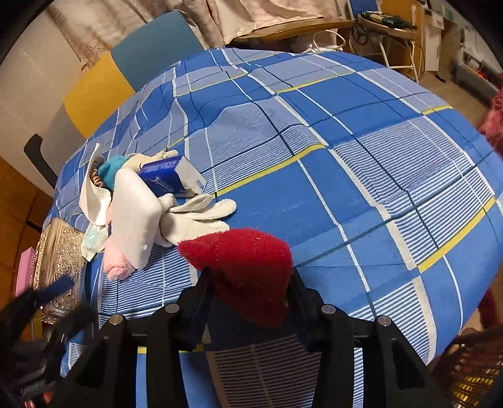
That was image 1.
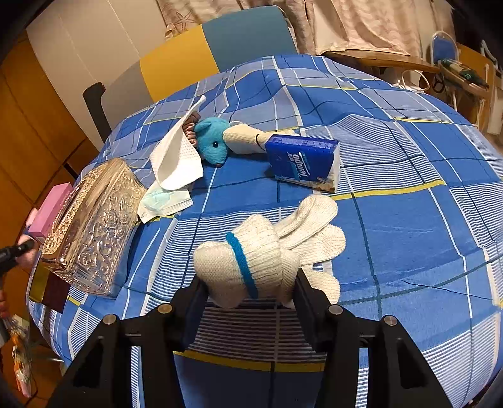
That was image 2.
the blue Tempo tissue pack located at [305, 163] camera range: 7.1 inches
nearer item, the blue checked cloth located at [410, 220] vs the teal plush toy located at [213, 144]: The blue checked cloth
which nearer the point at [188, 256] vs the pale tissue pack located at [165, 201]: The point at [188, 256]
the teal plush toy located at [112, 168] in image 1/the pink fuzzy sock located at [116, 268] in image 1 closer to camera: The pink fuzzy sock
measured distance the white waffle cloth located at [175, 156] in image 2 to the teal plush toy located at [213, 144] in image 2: 2.4 inches
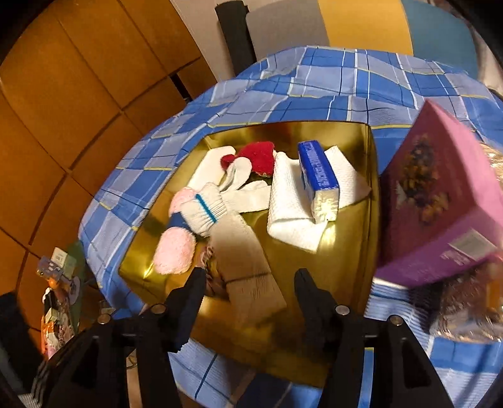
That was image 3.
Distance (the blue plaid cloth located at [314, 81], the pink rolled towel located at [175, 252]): 20.6 inches
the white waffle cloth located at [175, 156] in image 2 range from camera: 9.2 inches
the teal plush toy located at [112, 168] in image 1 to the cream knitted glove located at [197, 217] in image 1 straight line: 8.4 inches
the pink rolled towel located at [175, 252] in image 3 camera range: 8.4 inches
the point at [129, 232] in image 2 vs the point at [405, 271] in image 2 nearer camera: The point at [405, 271] in image 2
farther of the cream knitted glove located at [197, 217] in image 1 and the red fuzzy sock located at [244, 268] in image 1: The cream knitted glove
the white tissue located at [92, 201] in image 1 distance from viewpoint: 9.2 inches
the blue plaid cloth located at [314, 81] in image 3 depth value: 17.2 inches
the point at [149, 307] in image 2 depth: 5.9 inches
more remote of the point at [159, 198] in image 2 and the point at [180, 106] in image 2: The point at [180, 106] in image 2
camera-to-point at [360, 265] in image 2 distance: 5.3 inches
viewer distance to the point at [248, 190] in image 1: 8.0 inches
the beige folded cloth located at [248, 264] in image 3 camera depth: 7.1 inches
